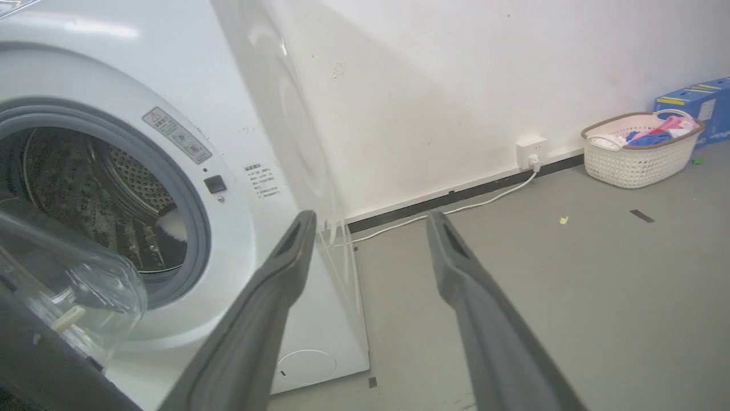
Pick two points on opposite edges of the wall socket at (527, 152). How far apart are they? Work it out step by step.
True span ≈ 10.4 cm
Edges: (516, 152), (546, 152)
Apparent span = 546 - 516 = 30 px
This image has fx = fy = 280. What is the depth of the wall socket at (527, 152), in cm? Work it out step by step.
Depth = focal length · true span / apparent span = 280 · 10.4 / 30 = 97.1 cm
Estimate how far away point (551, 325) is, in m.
0.57
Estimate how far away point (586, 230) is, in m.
0.75
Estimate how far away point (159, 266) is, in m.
0.57
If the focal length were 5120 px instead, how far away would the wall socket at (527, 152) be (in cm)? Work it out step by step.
Depth = focal length · true span / apparent span = 5120 · 10.4 / 30 = 1774.9 cm
